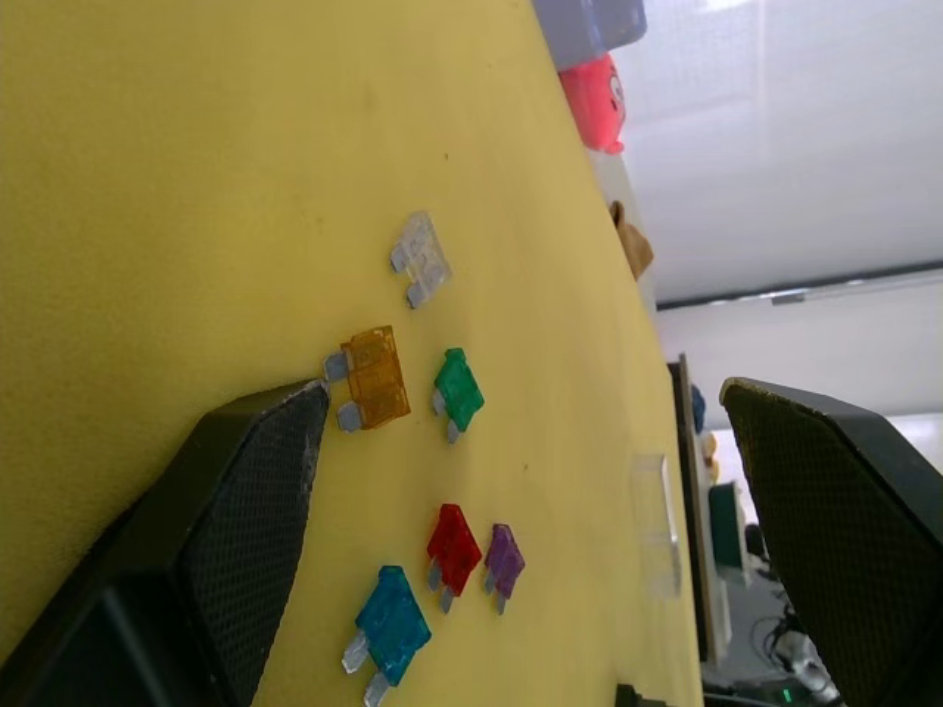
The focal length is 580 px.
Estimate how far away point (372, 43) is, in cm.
14.6
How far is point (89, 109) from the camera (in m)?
0.073
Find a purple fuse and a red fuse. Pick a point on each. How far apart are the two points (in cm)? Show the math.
Purple fuse: at (506, 560), depth ≈ 16.9 cm
Red fuse: at (453, 551), depth ≈ 14.0 cm
Difference across the image ≈ 1.9 cm
Depth difference = 16.9 - 14.0 = 2.9 cm
Distance = √(difference across the image² + depth difference²) = √(1.9² + 2.9²) = 3.5 cm
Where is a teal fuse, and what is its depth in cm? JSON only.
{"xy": [394, 632], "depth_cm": 11.2}
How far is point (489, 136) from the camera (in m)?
0.223
